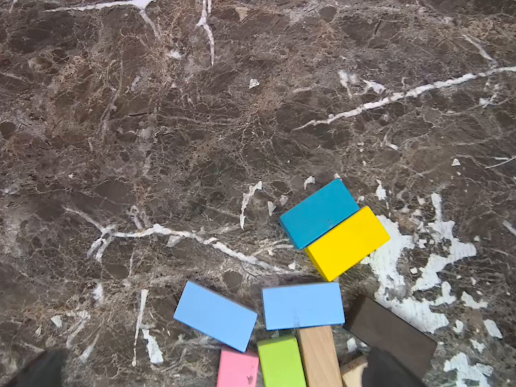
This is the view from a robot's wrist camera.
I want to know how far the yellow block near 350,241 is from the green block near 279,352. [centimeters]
The distance is about 9.8 cm.

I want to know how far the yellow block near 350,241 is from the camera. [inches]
Maybe 10.3 in.

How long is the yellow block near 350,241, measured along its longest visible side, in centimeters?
Best guess, 6.2 cm.

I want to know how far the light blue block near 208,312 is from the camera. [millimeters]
Somewhere near 254 mm.

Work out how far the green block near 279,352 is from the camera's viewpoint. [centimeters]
24.6 cm, roughly.

